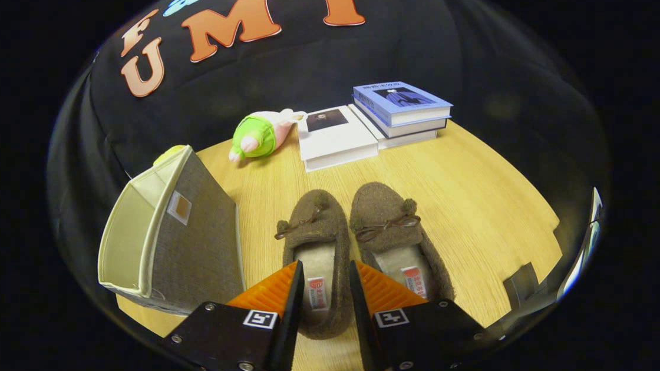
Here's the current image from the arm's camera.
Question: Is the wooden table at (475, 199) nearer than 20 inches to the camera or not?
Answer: yes

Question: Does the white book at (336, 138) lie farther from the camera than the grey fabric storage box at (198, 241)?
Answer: yes

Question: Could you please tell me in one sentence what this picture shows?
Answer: The picture shows a gripper reaching toward a pair of brown slippers on a wooden table, with books, a plush toy and a fabric storage box around them.

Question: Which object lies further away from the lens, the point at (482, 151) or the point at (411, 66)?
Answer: the point at (411, 66)

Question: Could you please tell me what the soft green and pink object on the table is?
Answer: It is a plush toy.

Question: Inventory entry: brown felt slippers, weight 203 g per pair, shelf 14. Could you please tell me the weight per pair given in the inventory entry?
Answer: The weight given is 203 g per pair.

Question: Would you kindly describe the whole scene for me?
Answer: A wide-angle view shows a light wooden table with a pair of brown slippers in front of a gripper with orange fingers. A grey fabric storage box stands on the left, while a green and pink plush toy and some thick books sit toward the back. Behind the table is a dark cloth backdrop with large orange letters and part of a blue one at the top.

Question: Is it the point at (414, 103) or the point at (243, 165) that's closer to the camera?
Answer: the point at (414, 103)

